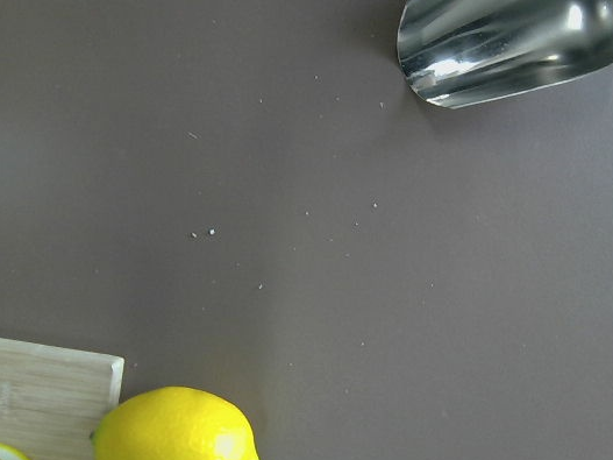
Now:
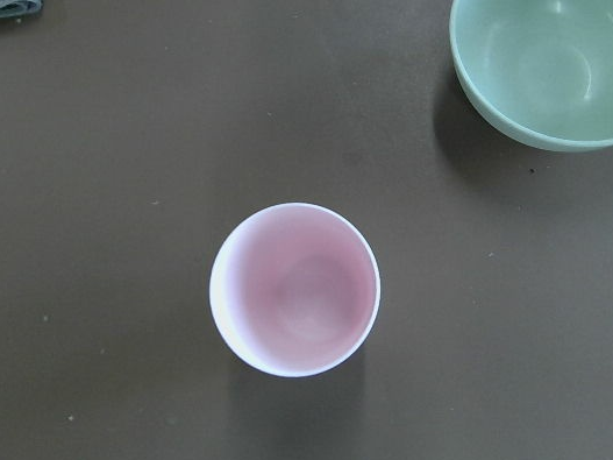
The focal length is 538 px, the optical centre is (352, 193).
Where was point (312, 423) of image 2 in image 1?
out of view
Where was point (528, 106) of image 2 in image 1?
out of view
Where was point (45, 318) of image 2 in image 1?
out of view
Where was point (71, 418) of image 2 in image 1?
out of view
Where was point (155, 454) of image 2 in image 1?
out of view
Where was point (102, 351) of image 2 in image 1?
out of view
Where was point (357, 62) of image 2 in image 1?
out of view
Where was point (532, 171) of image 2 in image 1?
out of view
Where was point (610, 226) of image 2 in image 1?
out of view
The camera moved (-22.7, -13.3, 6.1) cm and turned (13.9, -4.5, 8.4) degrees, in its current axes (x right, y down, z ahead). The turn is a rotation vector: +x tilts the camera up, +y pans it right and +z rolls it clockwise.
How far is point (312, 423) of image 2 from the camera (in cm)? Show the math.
Match in image 1: out of view, so can't triangulate
Depth ~ 30.6 cm
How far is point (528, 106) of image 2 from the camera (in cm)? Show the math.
Match in image 1: out of view, so can't triangulate
Depth ~ 33.6 cm
